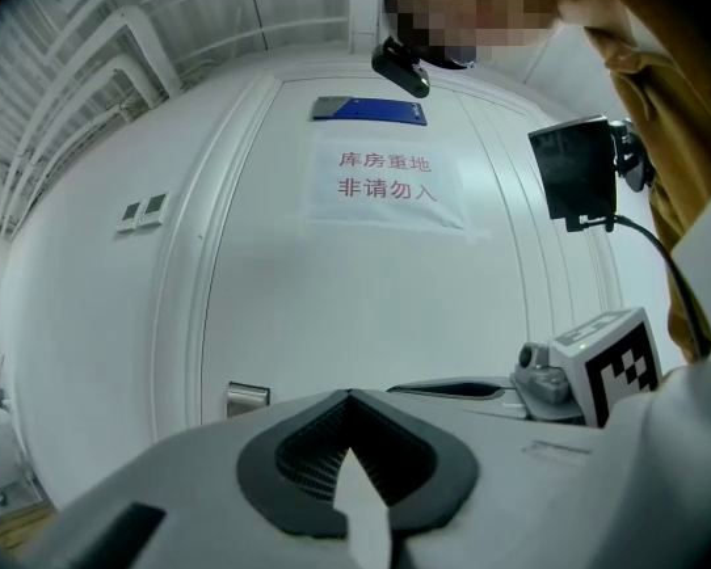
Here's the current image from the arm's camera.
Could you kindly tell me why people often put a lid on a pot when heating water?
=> A lid keeps heat and steam in, so the water boils sooner and less energy is used.
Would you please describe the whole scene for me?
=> This is a wide-angle view of a closed, pale door with a paper notice in Chinese and a small plate above it. Pale walls surround the door, and pipes run along the ceiling at the upper left. Parts of a gripper fill the bottom of the view, with more equipment and someone in mustard-brown clothing at the right.
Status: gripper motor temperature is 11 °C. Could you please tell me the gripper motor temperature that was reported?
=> The reported gripper motor temperature is 11 °C.
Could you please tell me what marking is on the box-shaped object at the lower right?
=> It has a black and white pattern of squares, like a printed visual marker.
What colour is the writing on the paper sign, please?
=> Red or pinkish red.
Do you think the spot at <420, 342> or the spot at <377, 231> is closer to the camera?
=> the spot at <420, 342>
